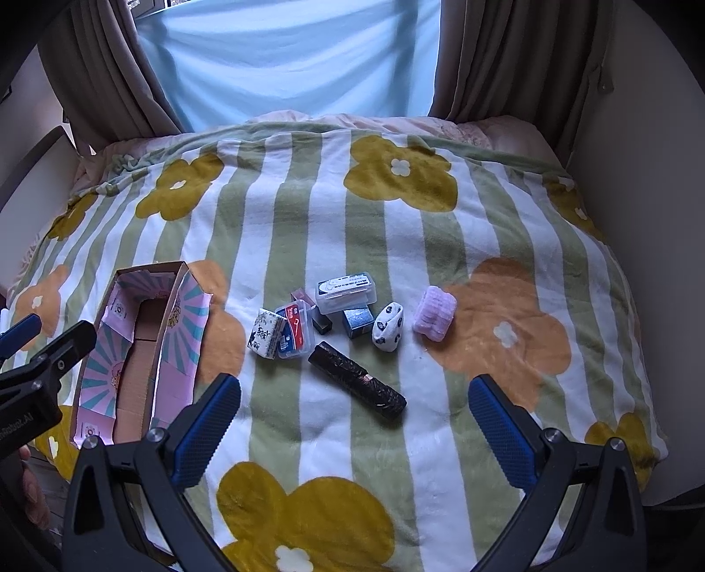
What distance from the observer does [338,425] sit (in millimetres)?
340

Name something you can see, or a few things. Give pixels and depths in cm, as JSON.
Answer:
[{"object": "soft blanket", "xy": [441, 440], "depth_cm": 31.3}, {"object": "black roll", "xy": [357, 381], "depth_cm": 35.0}, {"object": "box", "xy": [141, 352], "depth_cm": 36.8}]

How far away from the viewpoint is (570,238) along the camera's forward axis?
0.400m

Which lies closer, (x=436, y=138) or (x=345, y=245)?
(x=345, y=245)

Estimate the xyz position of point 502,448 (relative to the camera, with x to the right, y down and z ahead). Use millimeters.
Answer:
(55, 55, 78)

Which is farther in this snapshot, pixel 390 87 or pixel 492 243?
pixel 390 87

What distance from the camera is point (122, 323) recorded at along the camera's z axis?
0.346 metres

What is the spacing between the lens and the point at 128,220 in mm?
493

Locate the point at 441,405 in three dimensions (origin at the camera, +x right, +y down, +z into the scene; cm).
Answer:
(12.5, 14.8, 34.5)

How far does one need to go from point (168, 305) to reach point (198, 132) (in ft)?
2.328

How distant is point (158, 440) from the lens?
63 millimetres

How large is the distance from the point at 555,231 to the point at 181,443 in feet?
1.957

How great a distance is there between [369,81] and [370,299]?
88.4 cm

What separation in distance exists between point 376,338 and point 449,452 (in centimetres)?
18.9

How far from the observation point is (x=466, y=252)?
0.436m

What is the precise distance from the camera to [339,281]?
0.409 metres

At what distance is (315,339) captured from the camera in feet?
1.321

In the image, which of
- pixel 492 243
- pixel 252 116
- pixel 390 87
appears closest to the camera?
pixel 492 243
